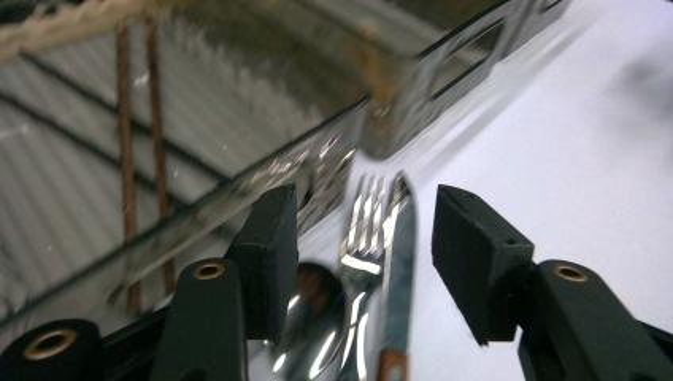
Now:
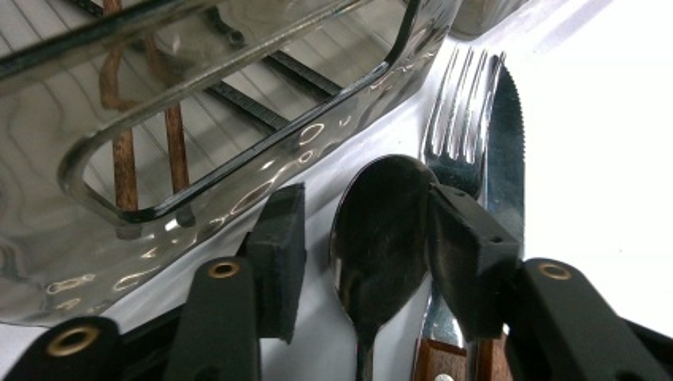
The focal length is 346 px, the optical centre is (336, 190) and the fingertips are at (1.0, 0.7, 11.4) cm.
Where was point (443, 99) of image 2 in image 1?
[357, 214]
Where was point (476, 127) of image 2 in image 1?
[381, 232]
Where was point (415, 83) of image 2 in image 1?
[338, 198]
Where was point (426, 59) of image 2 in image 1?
[345, 177]
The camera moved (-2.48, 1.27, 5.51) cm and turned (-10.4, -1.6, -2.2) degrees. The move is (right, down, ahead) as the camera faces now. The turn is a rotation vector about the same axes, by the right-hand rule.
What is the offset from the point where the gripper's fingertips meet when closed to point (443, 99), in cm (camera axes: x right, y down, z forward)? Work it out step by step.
Same point in image 1: (357, 214)
Lens distortion: small
With the camera's turn undone = (357, 214) rotated by (10.4, 1.6, 2.2) degrees = (367, 152)
Parallax in x = 367 - 443 = -76 px
Pixels from centre = 367 - 336 = 31 px
Depth = (focal length × move right - pixels from centre × move ahead) / parallax = (346 × (-2.48) - 31 × 5.51) / (-76) = (-858.08 - 170.81) / (-76) = -1028.89 / (-76) = 13.5 cm
Right of the camera = (x - centre x) × depth / focal length = (443 - 336) × 13.5 / 346 = 4.2 cm
Down from the camera = (y - centre y) × depth / focal length = (99 - 190) × 13.5 / 346 = -3.6 cm
Offset = (right, down, depth) - fingertips = (4.2, -3.6, 13.5) - (1.0, 0.7, 11.4) = (3.2, -4.3, 2.1) cm
Would closing now pinch that exact spot? no
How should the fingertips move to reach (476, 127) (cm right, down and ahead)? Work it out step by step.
Same point in image 1: (381, 232)
Lens distortion: small
With the camera's turn undone = (381, 232) rotated by (10.4, 1.6, 2.2) degrees = (390, 171)
Parallax in x = 390 - 476 = -86 px
Pixels from centre = 390 - 336 = 54 px
Depth = (focal length × move right - pixels from centre × move ahead) / parallax = (346 × (-2.48) - 54 × 5.51) / (-86) = (-858.08 - 297.54) / (-86) = -1155.62 / (-86) = 13.4 cm
Right of the camera = (x - centre x) × depth / focal length = (476 - 336) × 13.4 / 346 = 5.4 cm
Down from the camera = (y - centre y) × depth / focal length = (127 - 190) × 13.4 / 346 = -2.4 cm
Offset = (right, down, depth) - fingertips = (5.4, -2.4, 13.4) - (1.0, 0.7, 11.4) = (4.4, -3.1, 2.0) cm
Would closing now pinch that exact spot? no
